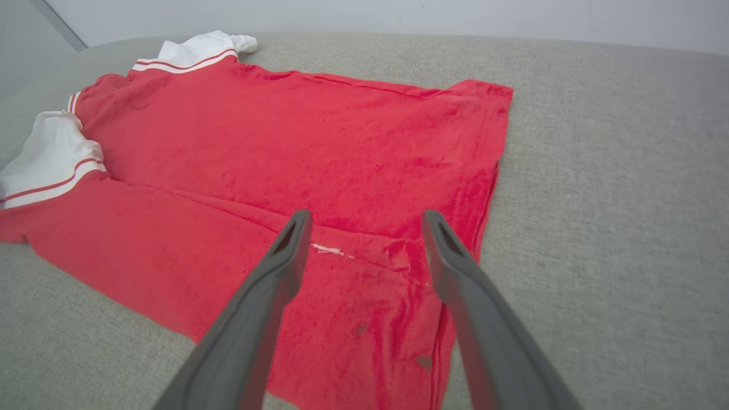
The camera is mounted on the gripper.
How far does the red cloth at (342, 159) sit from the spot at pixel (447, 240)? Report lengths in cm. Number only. 13
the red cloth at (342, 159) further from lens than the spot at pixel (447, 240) yep
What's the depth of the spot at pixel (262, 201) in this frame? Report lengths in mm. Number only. 196
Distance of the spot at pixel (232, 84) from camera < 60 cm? yep
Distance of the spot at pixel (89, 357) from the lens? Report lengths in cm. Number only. 16
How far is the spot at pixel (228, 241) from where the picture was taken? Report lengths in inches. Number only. 7
